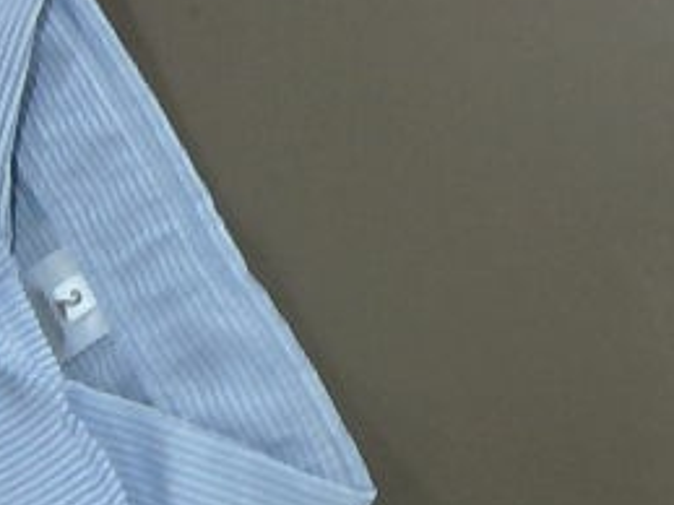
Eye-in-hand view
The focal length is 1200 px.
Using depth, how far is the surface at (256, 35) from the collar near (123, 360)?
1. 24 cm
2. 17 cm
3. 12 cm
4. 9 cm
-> 4. 9 cm
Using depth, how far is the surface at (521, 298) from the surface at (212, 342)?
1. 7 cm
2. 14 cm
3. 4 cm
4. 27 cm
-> 1. 7 cm
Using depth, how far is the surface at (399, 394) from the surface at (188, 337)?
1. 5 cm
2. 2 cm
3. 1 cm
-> 1. 5 cm
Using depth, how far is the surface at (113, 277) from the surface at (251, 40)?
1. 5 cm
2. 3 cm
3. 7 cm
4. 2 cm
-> 3. 7 cm
